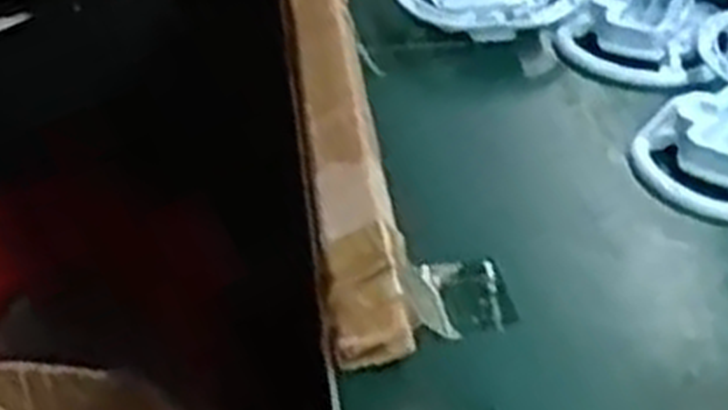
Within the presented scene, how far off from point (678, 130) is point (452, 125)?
0.137 meters

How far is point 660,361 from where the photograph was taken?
519 mm

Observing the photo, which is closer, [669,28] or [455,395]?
[455,395]

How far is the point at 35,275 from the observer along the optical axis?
116.2 centimetres

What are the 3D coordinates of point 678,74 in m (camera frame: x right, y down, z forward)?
(0.169, -0.070, 0.696)

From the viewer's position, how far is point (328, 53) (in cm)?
66.6

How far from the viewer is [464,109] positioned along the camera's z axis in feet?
2.391

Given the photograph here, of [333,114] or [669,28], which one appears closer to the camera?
[333,114]

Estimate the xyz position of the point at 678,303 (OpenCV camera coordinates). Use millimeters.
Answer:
(134, 42, 551)

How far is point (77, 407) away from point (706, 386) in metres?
0.420

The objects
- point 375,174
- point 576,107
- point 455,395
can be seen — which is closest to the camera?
point 455,395

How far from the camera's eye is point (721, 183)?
23.96 inches

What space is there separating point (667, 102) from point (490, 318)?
190 millimetres

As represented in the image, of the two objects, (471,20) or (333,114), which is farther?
(471,20)

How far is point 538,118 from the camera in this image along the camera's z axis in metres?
0.699

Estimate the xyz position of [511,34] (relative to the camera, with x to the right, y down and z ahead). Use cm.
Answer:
(8.4, -9.8, 74.4)

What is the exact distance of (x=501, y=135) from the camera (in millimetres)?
698

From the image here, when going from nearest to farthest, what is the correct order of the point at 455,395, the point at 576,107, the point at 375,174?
1. the point at 455,395
2. the point at 375,174
3. the point at 576,107

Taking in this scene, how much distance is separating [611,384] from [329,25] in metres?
0.271

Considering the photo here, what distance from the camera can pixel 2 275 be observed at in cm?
116.0

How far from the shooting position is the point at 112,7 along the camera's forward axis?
108.2 cm

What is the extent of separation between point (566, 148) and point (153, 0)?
554 mm

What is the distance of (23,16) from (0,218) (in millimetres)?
187
